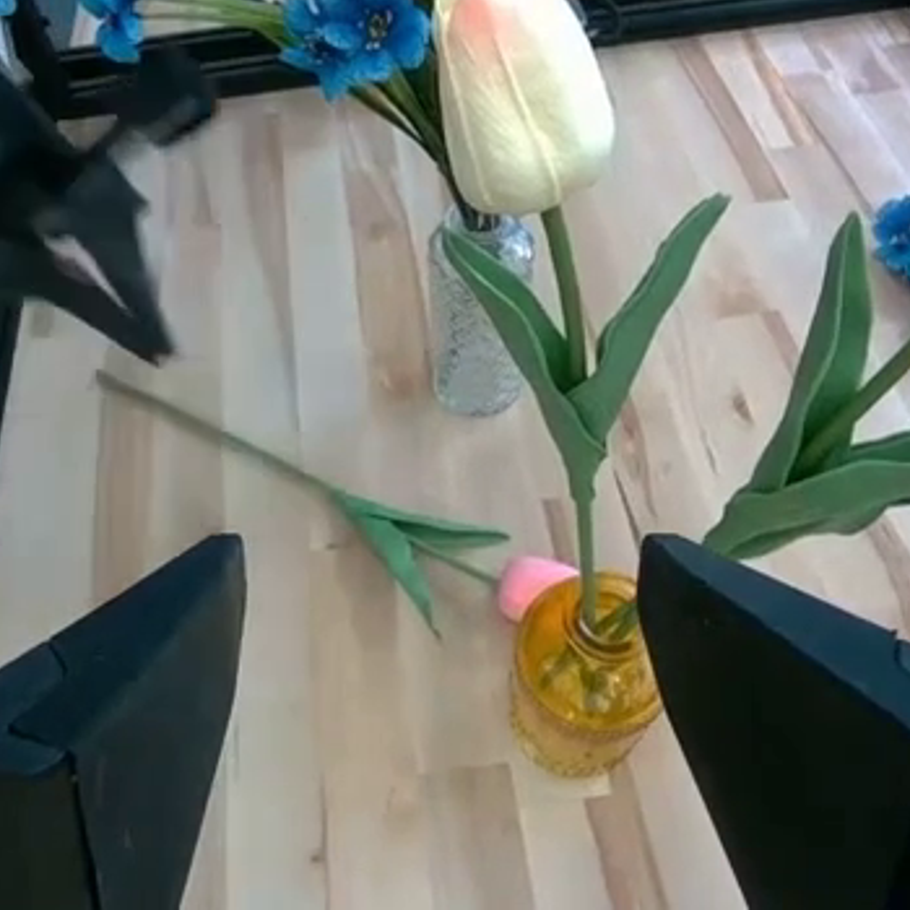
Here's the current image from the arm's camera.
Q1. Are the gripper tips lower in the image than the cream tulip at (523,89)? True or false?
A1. true

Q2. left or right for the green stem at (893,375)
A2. right

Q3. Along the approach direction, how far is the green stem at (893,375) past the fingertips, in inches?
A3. approximately 3.2 inches

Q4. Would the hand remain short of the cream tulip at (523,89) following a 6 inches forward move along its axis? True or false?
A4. false

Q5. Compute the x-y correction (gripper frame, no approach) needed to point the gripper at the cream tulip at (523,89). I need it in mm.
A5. right by 16 millimetres, then up by 61 millimetres

